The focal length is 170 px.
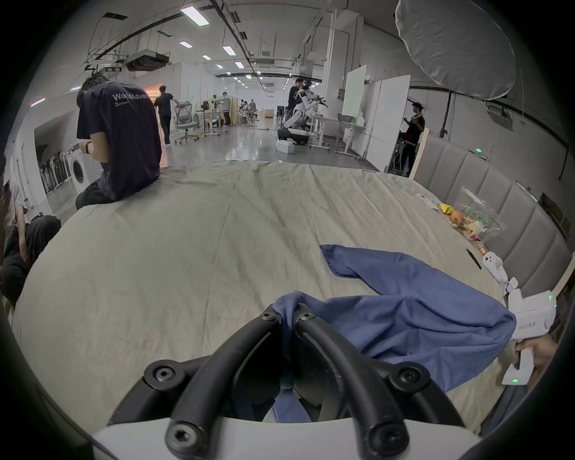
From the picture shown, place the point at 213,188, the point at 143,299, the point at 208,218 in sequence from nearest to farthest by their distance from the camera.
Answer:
the point at 143,299, the point at 208,218, the point at 213,188

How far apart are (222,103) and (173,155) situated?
3588 mm

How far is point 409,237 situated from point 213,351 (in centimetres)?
55.6

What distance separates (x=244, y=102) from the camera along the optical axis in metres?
5.008

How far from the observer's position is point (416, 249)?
39.5 cm

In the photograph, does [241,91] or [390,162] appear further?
[241,91]

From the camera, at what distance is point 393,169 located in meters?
3.210

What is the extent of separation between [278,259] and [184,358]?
0.791ft

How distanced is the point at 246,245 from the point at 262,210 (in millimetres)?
137

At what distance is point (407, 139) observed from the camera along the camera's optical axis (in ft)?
8.910

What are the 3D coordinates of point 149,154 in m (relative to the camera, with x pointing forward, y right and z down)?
(0.529, -0.599, -0.332)

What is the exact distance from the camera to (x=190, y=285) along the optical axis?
0.260m

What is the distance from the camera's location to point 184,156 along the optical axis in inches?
106.57

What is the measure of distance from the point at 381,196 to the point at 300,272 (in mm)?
538

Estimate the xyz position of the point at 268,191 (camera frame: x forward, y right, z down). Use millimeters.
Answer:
(555, -63, -130)

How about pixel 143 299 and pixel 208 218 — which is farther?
pixel 208 218

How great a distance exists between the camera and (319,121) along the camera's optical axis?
11.439ft

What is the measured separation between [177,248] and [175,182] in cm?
41.0

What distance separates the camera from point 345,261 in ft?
1.085

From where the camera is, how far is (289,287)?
28.6cm

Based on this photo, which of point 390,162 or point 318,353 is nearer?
point 318,353

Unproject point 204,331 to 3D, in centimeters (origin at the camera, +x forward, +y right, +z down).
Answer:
(20.3, -12.3, 14.9)

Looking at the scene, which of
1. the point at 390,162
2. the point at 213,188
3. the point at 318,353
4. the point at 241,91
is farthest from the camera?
the point at 241,91
